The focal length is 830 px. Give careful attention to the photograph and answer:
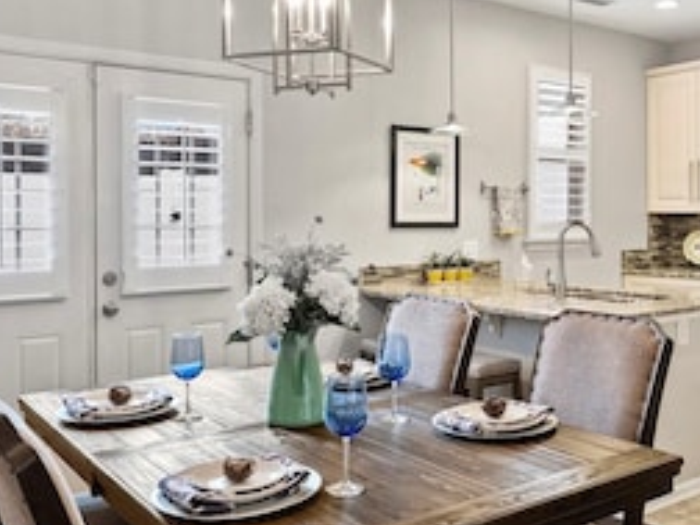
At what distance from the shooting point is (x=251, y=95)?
448cm

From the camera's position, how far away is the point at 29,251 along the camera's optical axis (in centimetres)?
391

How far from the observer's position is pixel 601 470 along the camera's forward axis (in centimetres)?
183

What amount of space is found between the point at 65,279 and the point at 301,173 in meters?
1.36

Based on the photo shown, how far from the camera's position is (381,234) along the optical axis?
5.03 metres

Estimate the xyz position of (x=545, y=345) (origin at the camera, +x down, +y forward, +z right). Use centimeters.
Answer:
(26, 257, 63)

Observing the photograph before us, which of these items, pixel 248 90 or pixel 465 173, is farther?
pixel 465 173

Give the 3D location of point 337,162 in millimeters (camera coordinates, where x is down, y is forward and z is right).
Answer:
(-587, 4829, -47)

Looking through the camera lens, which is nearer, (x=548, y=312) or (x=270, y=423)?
(x=270, y=423)

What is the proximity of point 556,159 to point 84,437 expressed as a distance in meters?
4.28

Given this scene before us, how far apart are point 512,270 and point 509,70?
137 cm

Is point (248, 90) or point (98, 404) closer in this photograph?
point (98, 404)

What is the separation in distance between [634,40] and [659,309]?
3.33 m

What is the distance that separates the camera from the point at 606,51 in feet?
19.8

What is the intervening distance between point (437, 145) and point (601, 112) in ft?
5.23

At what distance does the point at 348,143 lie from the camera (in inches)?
192

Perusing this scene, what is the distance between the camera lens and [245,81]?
4.46 meters

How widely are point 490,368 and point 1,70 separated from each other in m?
2.56

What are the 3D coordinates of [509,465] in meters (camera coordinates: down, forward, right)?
(0.47, 1.92, 0.38)

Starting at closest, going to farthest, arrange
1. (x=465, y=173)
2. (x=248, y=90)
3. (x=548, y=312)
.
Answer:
(x=548, y=312) → (x=248, y=90) → (x=465, y=173)

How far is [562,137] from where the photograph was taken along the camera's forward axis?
580 centimetres

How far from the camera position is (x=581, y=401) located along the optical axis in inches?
94.5

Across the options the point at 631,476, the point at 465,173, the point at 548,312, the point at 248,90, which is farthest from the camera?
the point at 465,173
